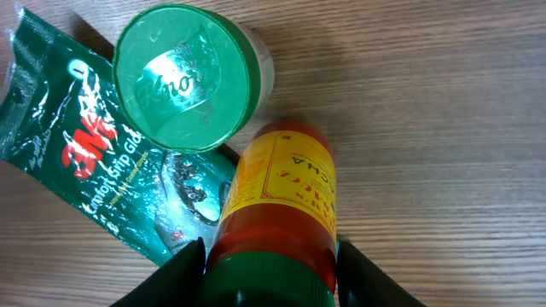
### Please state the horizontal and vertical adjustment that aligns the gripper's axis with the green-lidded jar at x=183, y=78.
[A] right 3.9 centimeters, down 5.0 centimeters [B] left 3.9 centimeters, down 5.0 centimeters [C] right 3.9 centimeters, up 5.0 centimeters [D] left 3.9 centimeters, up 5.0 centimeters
D

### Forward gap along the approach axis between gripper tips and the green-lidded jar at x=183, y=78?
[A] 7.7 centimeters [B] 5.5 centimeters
B

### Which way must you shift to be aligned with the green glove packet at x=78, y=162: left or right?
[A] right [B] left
B

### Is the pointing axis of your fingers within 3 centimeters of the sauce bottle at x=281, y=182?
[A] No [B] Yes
B

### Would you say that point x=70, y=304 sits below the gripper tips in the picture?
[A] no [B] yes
B

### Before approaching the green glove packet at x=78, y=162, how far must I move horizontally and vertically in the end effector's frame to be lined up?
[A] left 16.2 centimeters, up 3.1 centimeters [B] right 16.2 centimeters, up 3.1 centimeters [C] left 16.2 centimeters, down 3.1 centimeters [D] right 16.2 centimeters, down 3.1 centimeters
C

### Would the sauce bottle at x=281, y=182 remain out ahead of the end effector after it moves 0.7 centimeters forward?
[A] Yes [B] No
A

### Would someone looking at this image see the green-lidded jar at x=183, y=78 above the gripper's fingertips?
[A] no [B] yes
B

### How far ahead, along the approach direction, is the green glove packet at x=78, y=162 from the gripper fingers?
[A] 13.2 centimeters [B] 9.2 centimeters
A

